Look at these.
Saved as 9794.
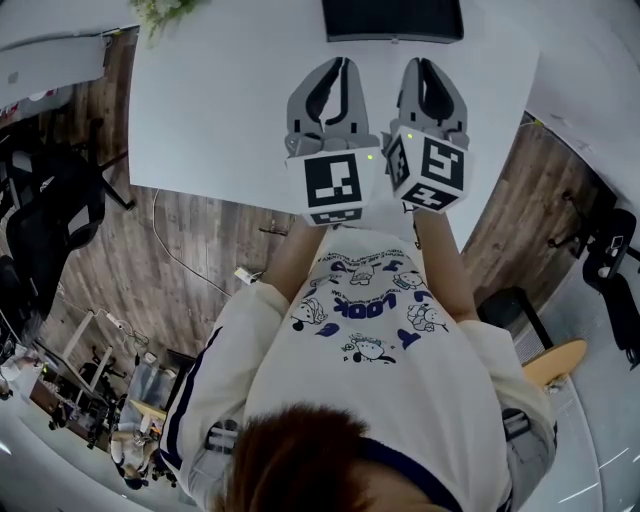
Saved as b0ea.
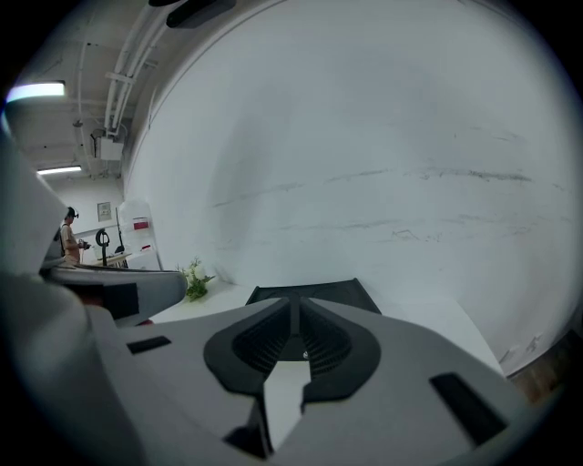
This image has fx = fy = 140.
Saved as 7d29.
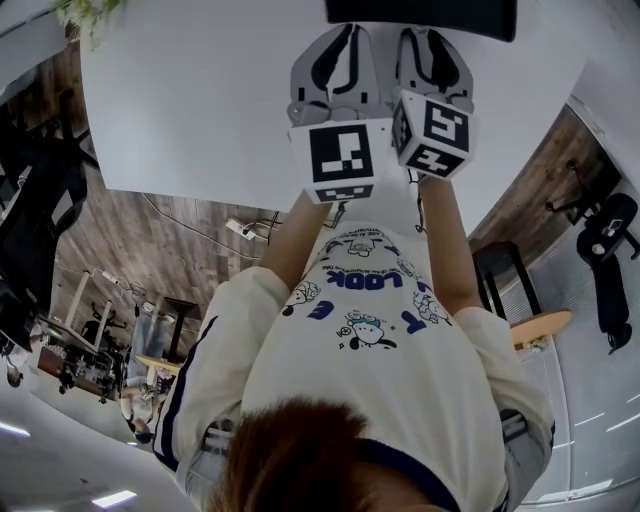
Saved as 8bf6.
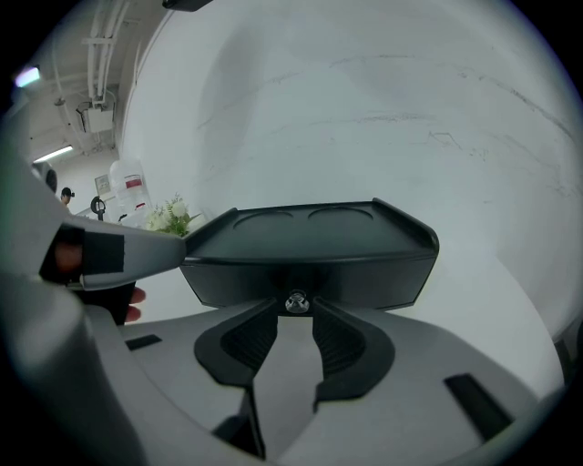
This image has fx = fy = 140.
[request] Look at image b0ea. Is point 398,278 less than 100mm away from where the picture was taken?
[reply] nope
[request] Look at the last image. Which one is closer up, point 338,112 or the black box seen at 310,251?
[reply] the black box seen at 310,251
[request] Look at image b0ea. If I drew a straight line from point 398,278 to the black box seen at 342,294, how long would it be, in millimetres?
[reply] 132mm
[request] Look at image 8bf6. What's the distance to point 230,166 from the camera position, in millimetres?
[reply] 287mm
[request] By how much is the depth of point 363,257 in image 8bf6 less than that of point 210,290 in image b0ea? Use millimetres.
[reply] 327mm
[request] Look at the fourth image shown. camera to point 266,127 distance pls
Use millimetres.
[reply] 215mm
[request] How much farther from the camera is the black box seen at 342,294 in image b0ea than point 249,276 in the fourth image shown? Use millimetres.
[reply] 141mm
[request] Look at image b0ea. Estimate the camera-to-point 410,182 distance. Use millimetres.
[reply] 208mm
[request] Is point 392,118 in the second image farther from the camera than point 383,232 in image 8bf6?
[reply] yep
